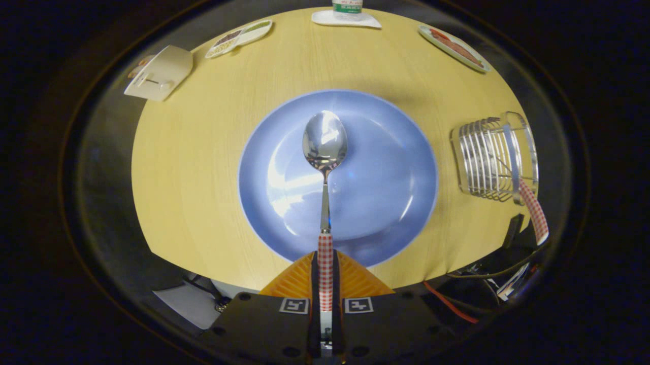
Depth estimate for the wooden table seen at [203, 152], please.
Approx. 180 millimeters.

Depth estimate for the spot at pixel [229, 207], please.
Approx. 183 millimeters.

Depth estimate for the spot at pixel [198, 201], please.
Approx. 185 millimeters.

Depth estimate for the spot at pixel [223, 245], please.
Approx. 187 millimeters.

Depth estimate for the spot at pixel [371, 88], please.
Approx. 166 millimeters.

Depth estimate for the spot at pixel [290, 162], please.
Approx. 167 millimeters.

